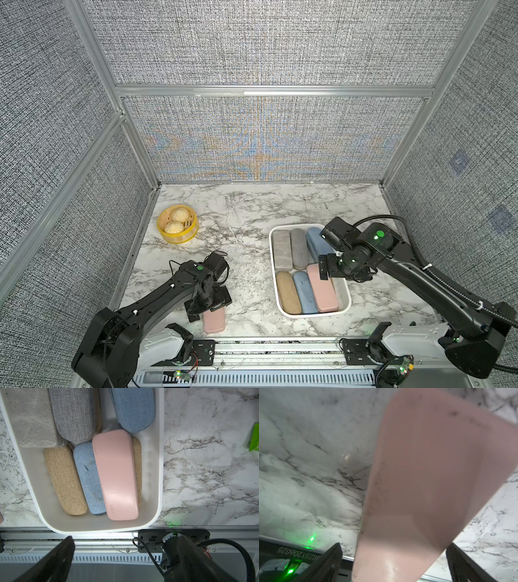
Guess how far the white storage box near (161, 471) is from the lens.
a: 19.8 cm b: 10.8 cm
a
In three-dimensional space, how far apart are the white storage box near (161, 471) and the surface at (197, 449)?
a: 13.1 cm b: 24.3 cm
a
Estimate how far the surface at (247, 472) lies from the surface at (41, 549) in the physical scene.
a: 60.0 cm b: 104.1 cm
a
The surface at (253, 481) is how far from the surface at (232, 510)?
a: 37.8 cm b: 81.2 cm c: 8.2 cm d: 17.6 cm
c
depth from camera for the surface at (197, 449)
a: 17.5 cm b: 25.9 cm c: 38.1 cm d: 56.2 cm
b
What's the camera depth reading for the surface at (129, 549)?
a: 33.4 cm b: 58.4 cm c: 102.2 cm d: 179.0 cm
a
